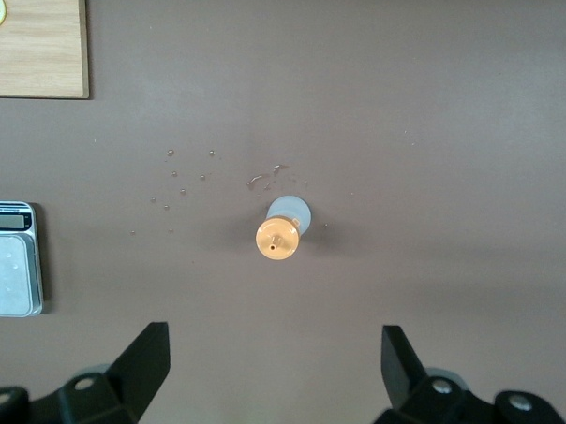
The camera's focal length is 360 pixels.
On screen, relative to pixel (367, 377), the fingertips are higher.
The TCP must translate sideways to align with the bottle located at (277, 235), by 1.6 cm to the left.
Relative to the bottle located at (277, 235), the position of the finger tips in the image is lower.
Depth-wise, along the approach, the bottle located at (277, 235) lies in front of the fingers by 27.3 cm.
